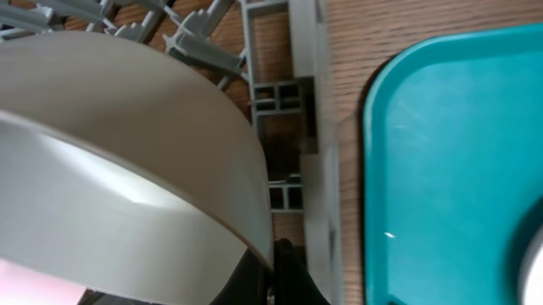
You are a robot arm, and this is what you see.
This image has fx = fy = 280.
Between the surface at 290,133 and the surface at 209,118, the one that comes first in depth is the surface at 209,118.
The camera's distance to the surface at 400,141 comes out to 193 millimeters.
Depth comparison of the surface at 118,231 and the surface at 374,34: the farther is the surface at 374,34.
In this image, the depth of the surface at 335,30 is roughly 193 millimeters.
Relative to the camera, the surface at 356,114 sits at a depth of 198 millimeters.
